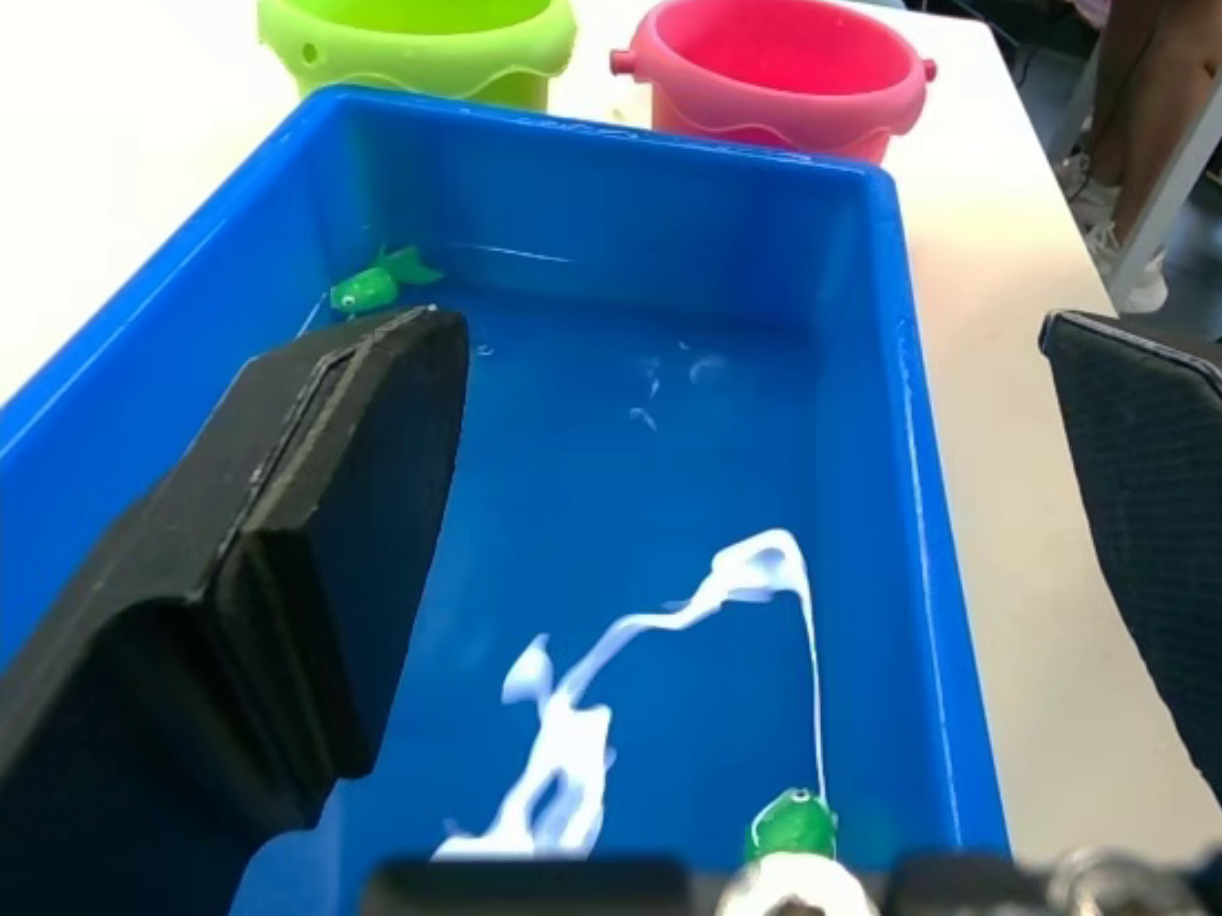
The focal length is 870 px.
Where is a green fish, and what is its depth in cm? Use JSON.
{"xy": [792, 823], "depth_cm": 18.6}
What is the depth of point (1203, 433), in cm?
7.1
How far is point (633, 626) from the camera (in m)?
0.23
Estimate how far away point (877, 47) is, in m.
0.37
